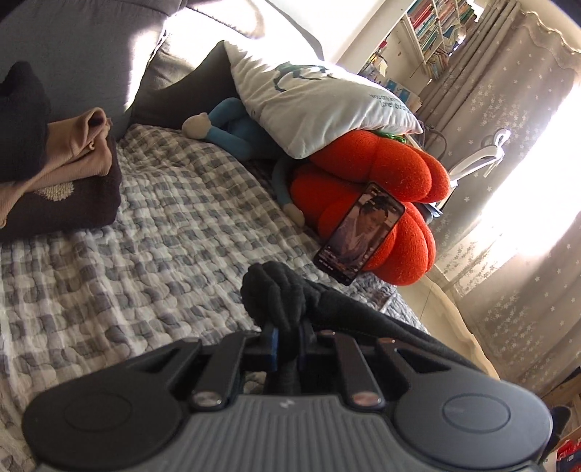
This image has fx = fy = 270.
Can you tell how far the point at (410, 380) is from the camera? 6.7 cm
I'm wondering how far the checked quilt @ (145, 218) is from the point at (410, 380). 33.6 cm
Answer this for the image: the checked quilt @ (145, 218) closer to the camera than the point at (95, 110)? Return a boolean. false
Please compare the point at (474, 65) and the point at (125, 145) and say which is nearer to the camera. the point at (125, 145)
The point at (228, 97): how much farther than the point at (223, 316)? 23.2 cm
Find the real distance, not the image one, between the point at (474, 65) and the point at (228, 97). 203.0 cm
